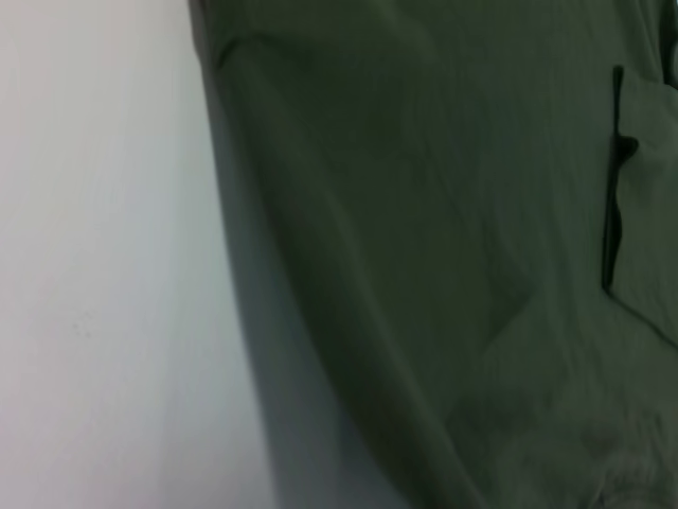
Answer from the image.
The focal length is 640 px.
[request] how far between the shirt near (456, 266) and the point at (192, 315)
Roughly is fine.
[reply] Approx. 132mm.
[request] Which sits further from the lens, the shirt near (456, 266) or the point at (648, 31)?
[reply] The point at (648, 31).
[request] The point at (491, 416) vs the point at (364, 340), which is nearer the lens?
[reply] The point at (364, 340).
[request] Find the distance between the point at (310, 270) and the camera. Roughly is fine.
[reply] Approx. 212mm.
